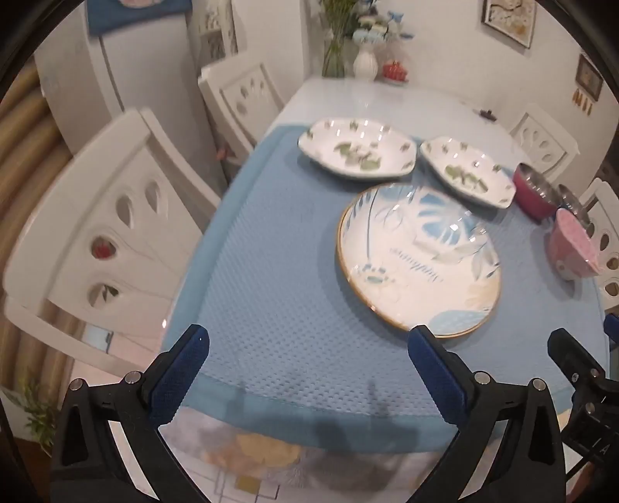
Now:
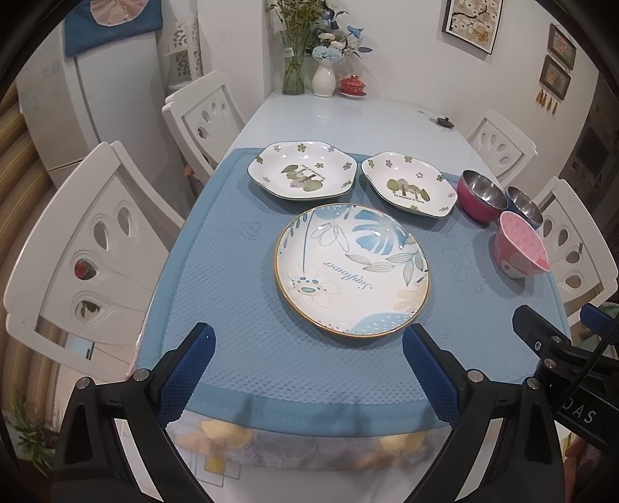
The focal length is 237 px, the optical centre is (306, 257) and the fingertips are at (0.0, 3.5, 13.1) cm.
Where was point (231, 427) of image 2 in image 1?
[273, 443]
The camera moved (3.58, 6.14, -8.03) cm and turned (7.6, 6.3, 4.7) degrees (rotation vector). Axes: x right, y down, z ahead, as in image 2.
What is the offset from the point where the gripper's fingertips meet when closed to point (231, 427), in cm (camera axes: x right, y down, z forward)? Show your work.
Same point in image 1: (273, 443)
Lens distortion: too large to triangulate
Depth by eye ≈ 18.7 cm
Right of the camera ≈ -7.7 cm
Down from the camera ≈ 17.3 cm
Offset = (right, down, depth) − fingertips = (-7.7, 17.3, 18.7) − (0.0, 3.5, 13.1) = (-7.7, 13.8, 5.6) cm
Between the fingers? no
